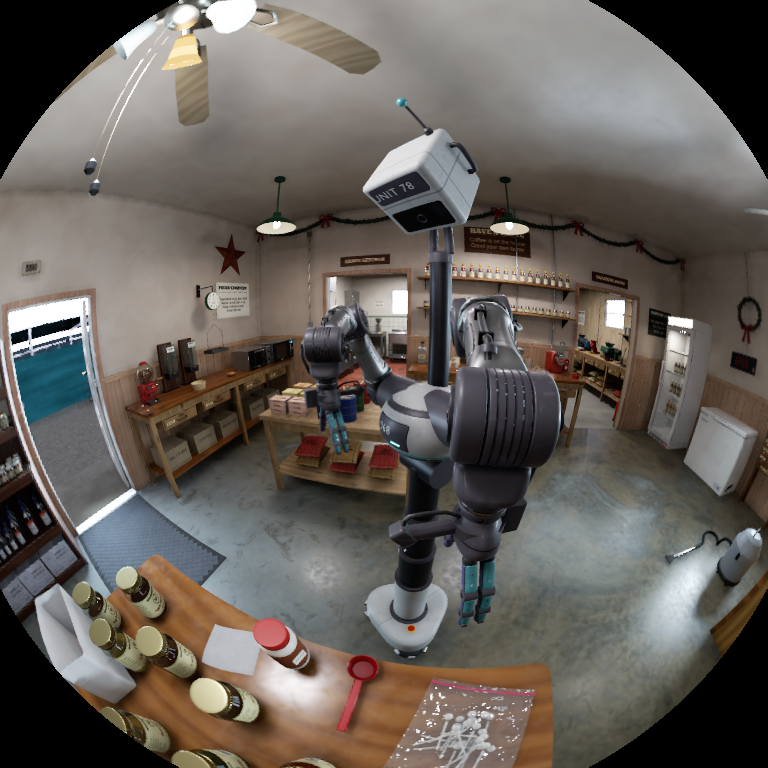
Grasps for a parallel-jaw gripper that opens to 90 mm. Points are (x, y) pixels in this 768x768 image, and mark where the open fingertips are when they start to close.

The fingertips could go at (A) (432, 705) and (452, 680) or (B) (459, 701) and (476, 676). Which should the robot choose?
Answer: B

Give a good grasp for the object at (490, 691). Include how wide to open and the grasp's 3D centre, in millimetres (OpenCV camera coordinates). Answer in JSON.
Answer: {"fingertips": [[471, 704], [479, 678]], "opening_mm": 55, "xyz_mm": [152, 509, 191]}

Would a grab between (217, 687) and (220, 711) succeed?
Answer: No

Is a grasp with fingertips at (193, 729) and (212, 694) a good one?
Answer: No

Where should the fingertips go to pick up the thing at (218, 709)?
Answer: [[214, 720], [222, 678]]

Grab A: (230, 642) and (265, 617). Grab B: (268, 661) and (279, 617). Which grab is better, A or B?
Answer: B

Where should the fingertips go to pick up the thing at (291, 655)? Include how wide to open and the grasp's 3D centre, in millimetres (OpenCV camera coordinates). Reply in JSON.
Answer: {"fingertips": [[259, 653], [296, 627]], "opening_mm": 79, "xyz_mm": [-159, 385, 233]}

